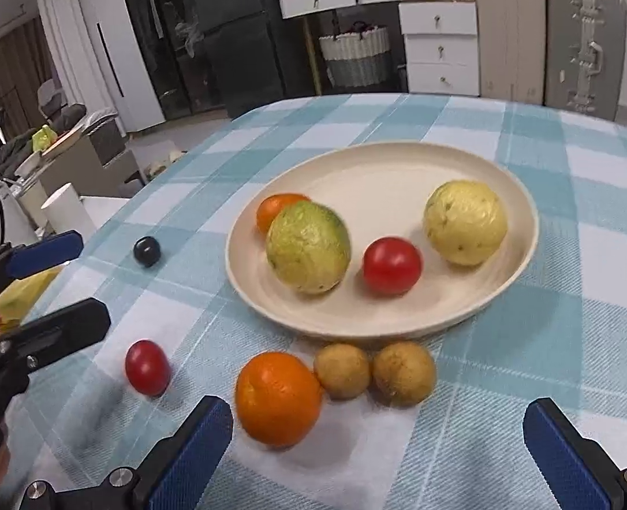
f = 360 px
1. Check whether the cream plate at pixel [477, 304] lies at a greater depth than the spot at pixel [464, 21].
Options: Yes | No
No
2. Check whether the spot at pixel [570, 288] lies at a greater depth than the spot at pixel [572, 364].
Options: Yes | No
Yes
3. Check whether the spot at pixel [277, 283] lies at a greater depth than the spot at pixel [208, 445].
Options: Yes | No
Yes
4. Check whether the spot at pixel [399, 27] lies at a greater depth than the spot at pixel [169, 130].
Options: No | Yes
No
